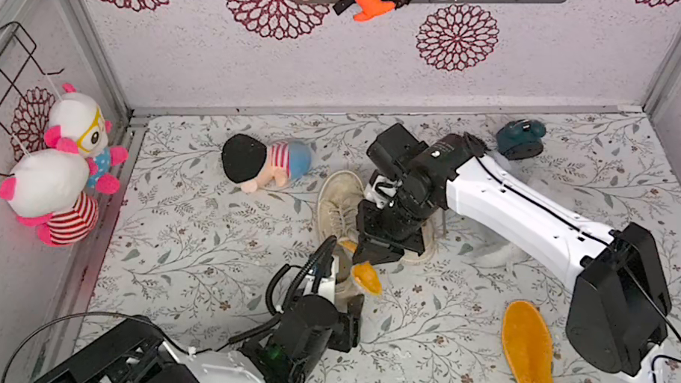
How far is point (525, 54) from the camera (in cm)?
117.7
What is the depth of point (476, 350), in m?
0.897
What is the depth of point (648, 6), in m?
1.087
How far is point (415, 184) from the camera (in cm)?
66.3
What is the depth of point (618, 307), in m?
0.512
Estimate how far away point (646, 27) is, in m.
1.128
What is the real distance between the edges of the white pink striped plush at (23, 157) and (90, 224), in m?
0.156
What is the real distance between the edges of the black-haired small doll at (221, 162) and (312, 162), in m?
0.173
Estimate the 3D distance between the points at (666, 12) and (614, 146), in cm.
28.2
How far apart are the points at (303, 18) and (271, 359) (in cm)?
66.8
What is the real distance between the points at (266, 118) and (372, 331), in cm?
54.1
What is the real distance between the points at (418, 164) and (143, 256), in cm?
60.3
